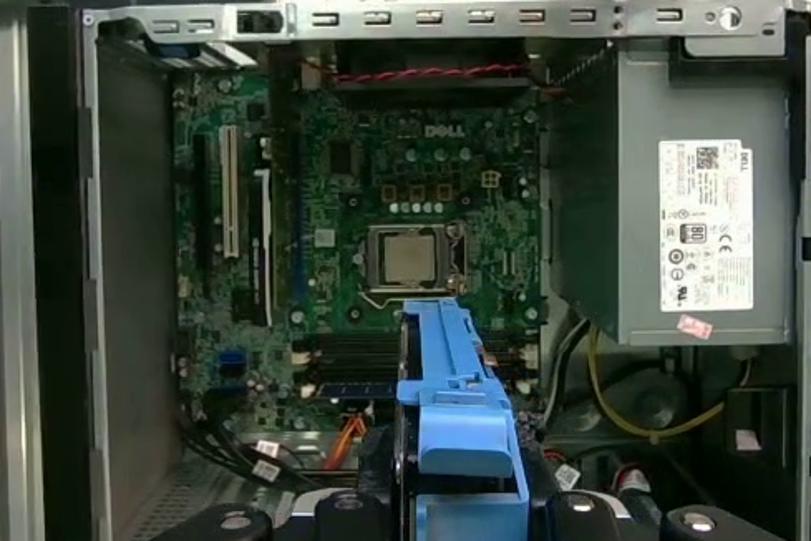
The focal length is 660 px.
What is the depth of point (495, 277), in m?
0.439
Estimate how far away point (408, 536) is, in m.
0.124
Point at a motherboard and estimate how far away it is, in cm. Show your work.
Position in the image: (329, 209)
Endpoints: (177, 252), (539, 248)
Size in pixels = √((539 - 177)² + (252 - 248)²) = 362 px
Actual size ≈ 24.2 cm
Depth = focal length × actual size / size in pixels = 660 × 24.2 / 362 = 44.1 cm
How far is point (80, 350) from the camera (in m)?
0.284
